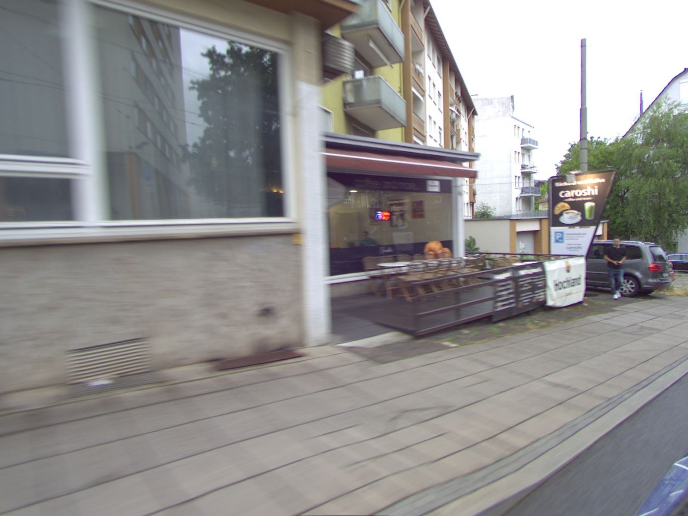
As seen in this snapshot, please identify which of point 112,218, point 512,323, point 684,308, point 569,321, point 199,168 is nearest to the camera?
point 112,218

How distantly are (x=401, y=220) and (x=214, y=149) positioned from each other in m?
9.12

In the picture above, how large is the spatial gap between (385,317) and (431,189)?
5.13 meters

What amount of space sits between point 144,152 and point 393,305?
5405mm

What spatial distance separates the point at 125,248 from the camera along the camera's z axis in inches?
172

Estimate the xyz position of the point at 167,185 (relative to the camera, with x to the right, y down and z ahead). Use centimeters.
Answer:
(-210, -83, 507)

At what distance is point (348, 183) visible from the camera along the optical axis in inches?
381

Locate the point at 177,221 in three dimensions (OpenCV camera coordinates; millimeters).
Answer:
(-1955, -410, 5021)

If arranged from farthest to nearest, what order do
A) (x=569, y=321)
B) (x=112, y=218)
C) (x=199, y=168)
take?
1. (x=569, y=321)
2. (x=199, y=168)
3. (x=112, y=218)

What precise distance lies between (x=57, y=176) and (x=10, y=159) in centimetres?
52

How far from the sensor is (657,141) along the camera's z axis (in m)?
32.9

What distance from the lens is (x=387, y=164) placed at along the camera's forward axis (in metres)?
8.66

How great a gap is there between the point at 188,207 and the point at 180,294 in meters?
1.03

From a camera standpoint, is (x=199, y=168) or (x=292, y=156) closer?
(x=199, y=168)

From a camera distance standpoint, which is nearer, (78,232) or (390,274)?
(78,232)

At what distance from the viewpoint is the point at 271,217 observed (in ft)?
20.2

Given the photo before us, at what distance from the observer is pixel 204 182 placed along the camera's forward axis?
525 centimetres

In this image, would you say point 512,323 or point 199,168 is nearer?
point 199,168

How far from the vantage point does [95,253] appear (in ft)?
13.8

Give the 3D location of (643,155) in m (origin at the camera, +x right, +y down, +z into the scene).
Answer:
(23.38, -7.72, 33.18)

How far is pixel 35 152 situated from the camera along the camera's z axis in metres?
4.26

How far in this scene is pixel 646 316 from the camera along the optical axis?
30.5 ft

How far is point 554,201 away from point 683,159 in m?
29.7
